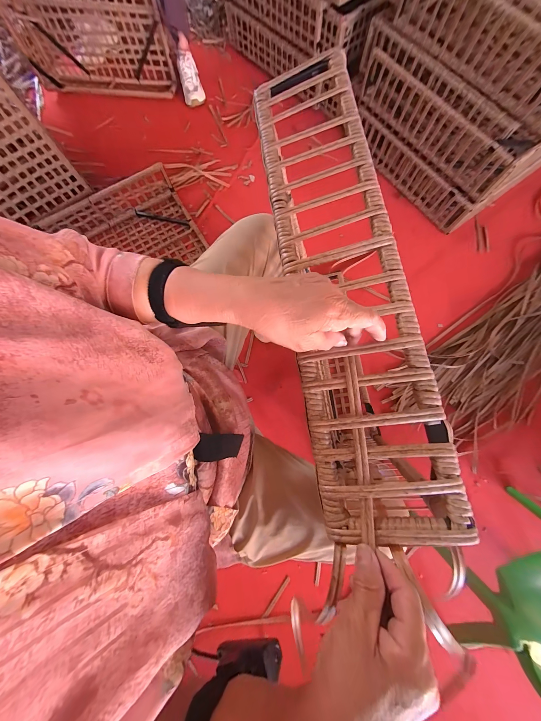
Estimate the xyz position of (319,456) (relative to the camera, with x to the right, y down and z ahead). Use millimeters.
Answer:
(53, 106, 257)

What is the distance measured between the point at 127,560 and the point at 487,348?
3.899 ft

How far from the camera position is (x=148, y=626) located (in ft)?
0.519

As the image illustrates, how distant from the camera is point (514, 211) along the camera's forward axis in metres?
1.042

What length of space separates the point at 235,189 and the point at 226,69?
785 millimetres

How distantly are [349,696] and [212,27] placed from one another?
7.875ft

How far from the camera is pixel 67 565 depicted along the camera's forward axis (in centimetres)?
12.5

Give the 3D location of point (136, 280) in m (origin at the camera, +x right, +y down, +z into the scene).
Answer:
(-0.144, -0.086, 0.251)

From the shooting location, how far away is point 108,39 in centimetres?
107.7

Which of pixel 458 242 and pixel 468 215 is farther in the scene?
pixel 458 242

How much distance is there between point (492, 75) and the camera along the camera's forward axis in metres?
0.710

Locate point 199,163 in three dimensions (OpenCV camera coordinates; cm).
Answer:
(-33.4, -92.9, 110.4)

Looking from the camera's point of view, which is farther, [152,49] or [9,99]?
[152,49]

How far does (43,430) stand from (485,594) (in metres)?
0.989

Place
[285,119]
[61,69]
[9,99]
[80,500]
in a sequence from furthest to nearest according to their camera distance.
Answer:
[61,69] > [9,99] > [285,119] > [80,500]

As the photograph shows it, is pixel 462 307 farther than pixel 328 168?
Yes

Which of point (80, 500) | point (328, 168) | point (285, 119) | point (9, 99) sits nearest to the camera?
point (80, 500)

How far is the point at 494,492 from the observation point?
835 millimetres

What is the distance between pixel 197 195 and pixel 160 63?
2.317ft

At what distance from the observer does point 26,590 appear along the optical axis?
10.9cm

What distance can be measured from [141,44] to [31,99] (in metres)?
0.625

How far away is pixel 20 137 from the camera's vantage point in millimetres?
823

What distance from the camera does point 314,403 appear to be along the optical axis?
0.267 metres
